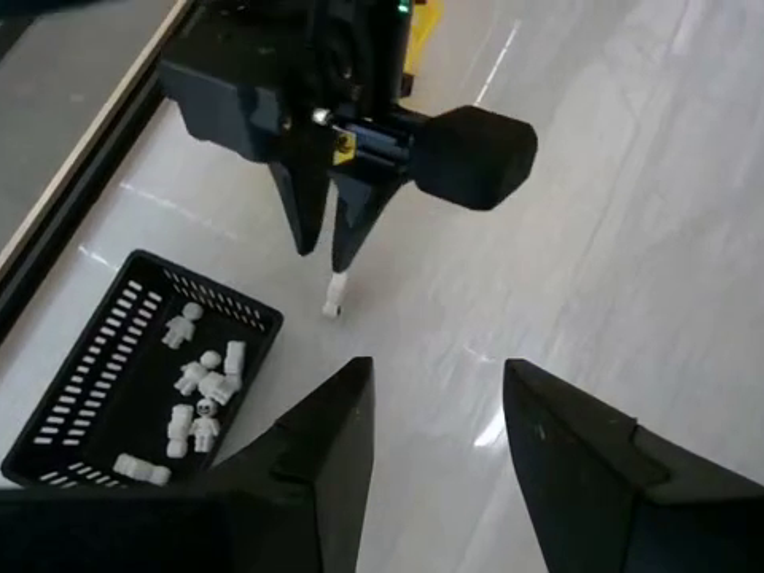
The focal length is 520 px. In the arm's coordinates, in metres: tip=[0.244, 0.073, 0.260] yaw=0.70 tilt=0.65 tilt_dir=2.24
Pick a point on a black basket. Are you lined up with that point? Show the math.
Black basket: pixel (89, 405)
Where the gripper would land if it went straight down: (403, 430)
Error right in the picture ≈ -0.211 m
Error up in the picture ≈ 0.016 m
Picture right, in the arm's axes = (cos(yaw), sin(yaw)) = (cos(0.70), sin(0.70)) = (0.765, 0.644)
Picture up, in the arm's axes = (-sin(yaw), cos(yaw)) = (-0.644, 0.765)
Move = error right * picture right + error up * picture up = -0.211 * (0.765, 0.644) + 0.016 * (-0.644, 0.765) = (-0.172, -0.124) m
Target = tip + move = (0.244, 0.073) + (-0.172, -0.124) = (0.072, -0.051) m
Length of the move = sqrt((-0.172)^2 + (-0.124)^2) = 0.212 m
Lined up (within 0.02 m)? 0.212 >= 0.02, so no
